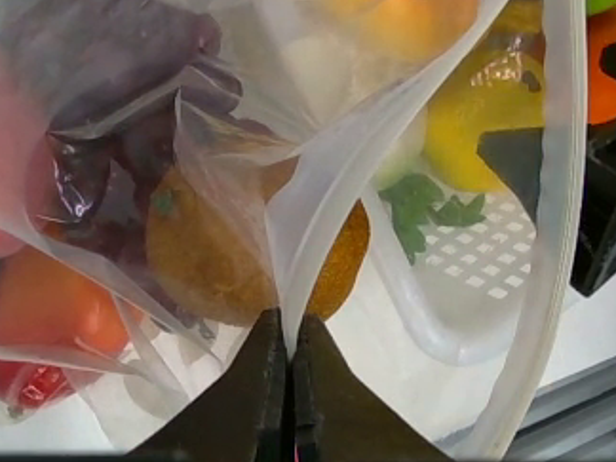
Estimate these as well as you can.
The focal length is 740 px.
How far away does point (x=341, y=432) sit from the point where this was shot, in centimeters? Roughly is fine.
Its depth is about 9cm.
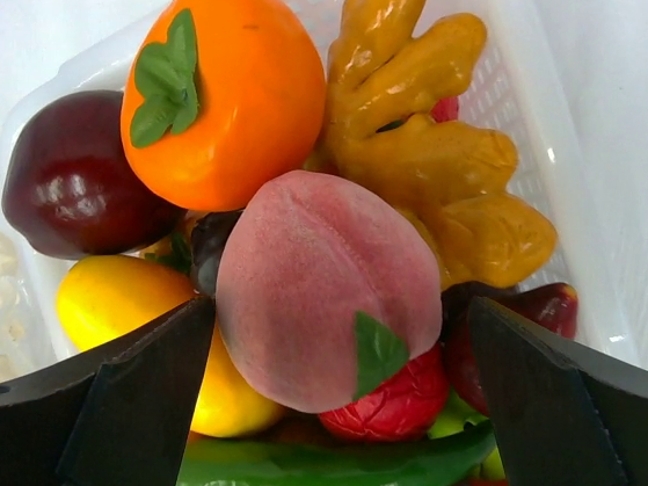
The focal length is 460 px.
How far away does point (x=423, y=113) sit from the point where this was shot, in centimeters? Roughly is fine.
Its depth is about 18cm.
